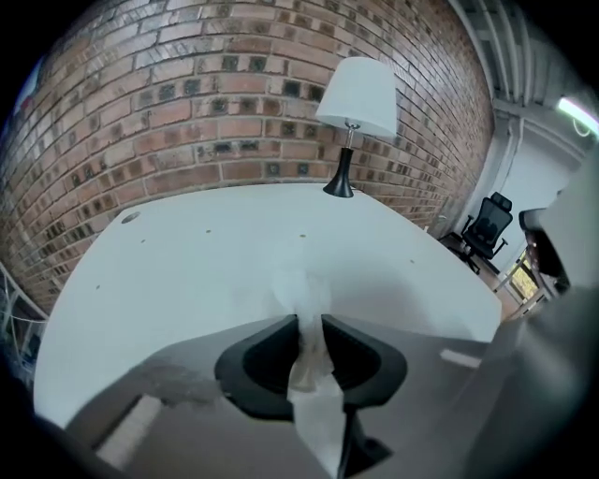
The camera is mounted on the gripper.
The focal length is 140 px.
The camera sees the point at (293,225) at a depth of 24 centimetres.
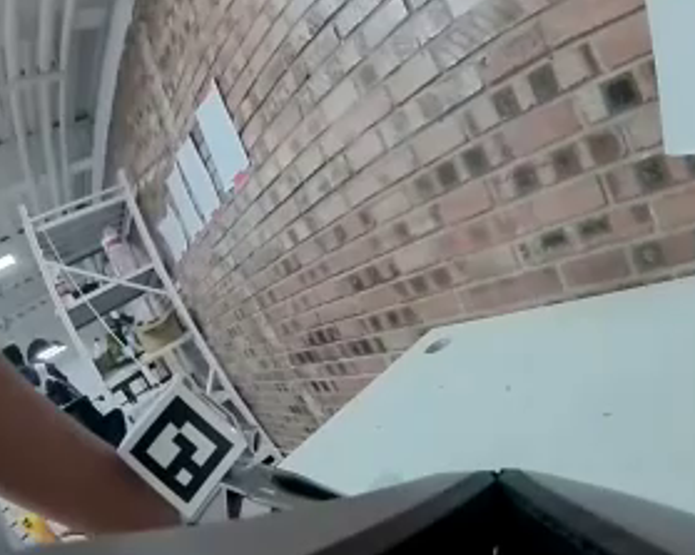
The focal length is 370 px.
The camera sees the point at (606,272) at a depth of 49 centimetres.
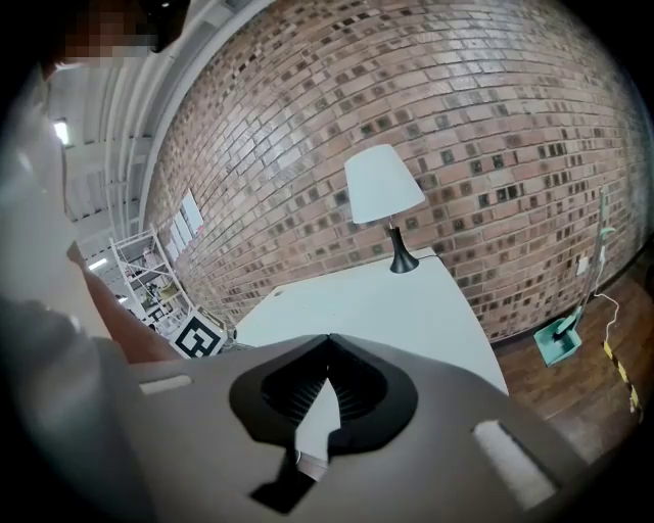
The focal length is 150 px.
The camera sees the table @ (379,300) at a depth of 39 centimetres.
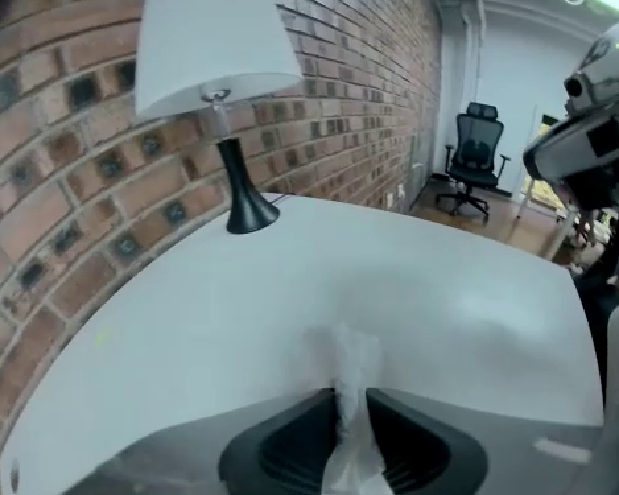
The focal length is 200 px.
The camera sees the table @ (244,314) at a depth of 19 centimetres.
